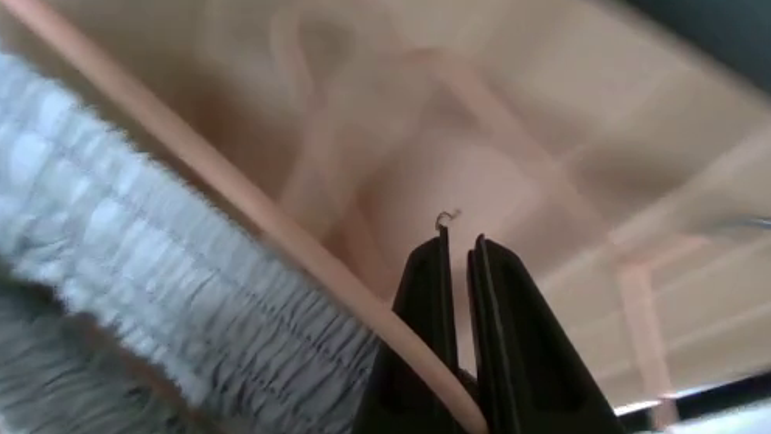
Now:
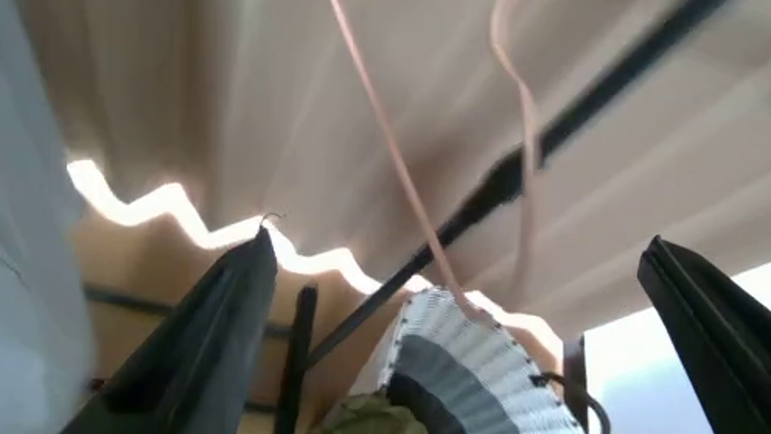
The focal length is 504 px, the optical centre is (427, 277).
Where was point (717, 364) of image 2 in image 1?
on the gripper
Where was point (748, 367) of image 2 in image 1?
on the gripper
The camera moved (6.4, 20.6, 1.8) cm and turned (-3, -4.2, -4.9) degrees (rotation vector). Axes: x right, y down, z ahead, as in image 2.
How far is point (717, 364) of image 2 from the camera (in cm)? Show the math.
Match in image 1: it moves with the camera, so can't triangulate
Depth by eye ≈ 11.0 cm
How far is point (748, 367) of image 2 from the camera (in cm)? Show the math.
Match in image 1: it moves with the camera, so can't triangulate
Depth by eye ≈ 10.0 cm
